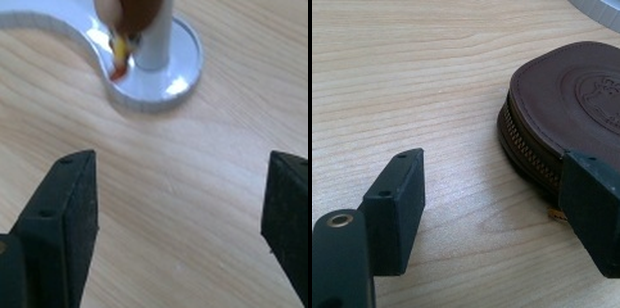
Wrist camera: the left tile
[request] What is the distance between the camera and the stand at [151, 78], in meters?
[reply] 0.220 m.
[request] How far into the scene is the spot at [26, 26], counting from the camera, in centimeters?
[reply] 24.2 cm.
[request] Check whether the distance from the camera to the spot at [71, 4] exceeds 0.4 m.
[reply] No.
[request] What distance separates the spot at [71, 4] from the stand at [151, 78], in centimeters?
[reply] 6.6 cm.
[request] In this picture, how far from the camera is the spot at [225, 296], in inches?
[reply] 7.9 in.
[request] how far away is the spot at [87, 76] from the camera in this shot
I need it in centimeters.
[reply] 23.5 cm.
